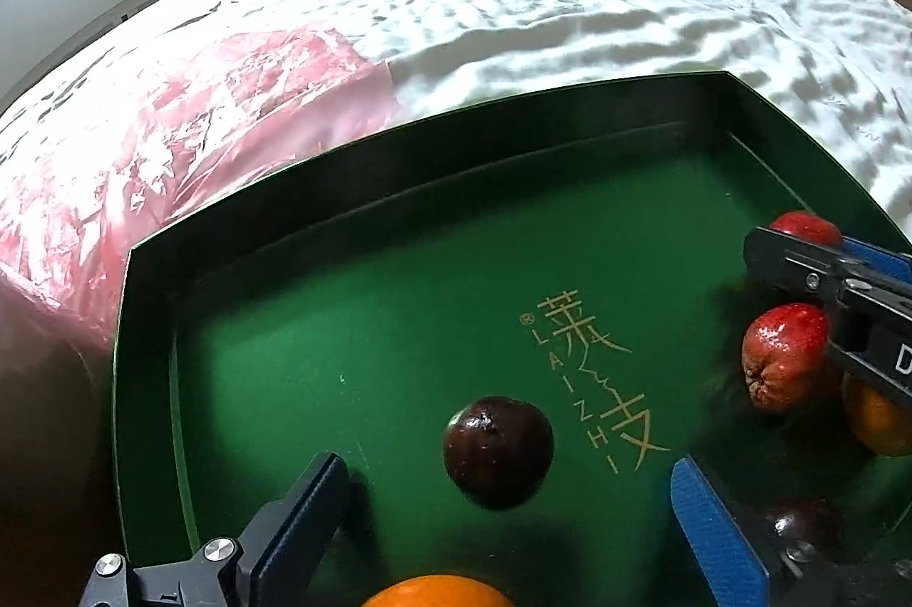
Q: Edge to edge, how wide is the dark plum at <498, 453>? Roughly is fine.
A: Probably around 3 cm.
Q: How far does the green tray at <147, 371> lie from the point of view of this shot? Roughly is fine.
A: It's 12 cm away.
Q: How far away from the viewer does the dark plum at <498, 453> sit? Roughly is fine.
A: Approximately 10 cm.
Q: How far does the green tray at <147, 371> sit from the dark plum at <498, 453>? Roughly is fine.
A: roughly 13 cm
